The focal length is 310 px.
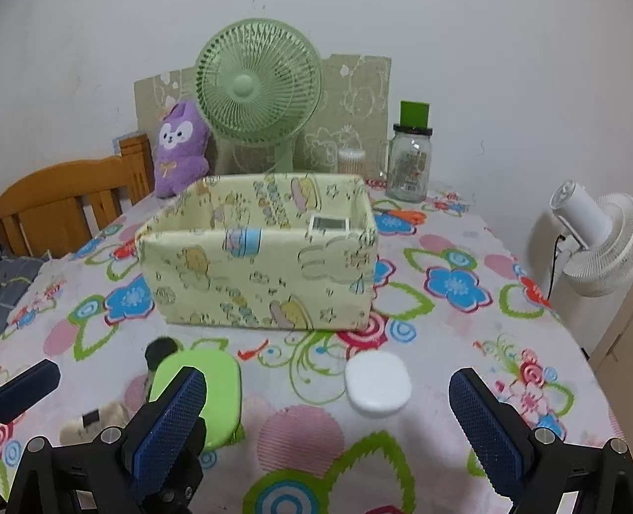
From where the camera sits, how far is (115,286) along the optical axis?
1.088ft

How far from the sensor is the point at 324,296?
238 millimetres

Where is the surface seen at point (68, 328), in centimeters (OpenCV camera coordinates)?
(-29.1, 7.4, 26.1)

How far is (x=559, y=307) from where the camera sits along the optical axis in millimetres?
834

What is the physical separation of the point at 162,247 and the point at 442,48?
2.157 ft

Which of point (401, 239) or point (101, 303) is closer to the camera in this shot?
point (101, 303)

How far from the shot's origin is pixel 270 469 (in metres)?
0.156

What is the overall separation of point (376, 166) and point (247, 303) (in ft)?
1.695

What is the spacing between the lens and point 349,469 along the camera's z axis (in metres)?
0.156

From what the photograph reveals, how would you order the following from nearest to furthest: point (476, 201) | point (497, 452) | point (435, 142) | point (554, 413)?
point (497, 452), point (554, 413), point (435, 142), point (476, 201)

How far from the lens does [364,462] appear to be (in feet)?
0.524

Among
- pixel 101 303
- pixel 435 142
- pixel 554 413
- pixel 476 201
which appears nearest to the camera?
pixel 554 413

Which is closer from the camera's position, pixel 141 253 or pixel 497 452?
pixel 497 452

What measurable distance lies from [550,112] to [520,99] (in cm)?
10.0

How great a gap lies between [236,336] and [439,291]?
0.215 m

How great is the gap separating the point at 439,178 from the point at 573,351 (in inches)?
20.58

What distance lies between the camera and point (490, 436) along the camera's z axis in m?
0.067

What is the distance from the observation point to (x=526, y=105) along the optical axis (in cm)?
53.7

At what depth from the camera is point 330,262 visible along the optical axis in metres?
0.222

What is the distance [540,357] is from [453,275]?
0.482 feet

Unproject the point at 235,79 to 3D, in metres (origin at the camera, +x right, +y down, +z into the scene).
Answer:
(-0.120, -0.265, 0.387)

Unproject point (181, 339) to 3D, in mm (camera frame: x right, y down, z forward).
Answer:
(-126, 74, 255)

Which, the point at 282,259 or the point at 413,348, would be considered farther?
the point at 413,348
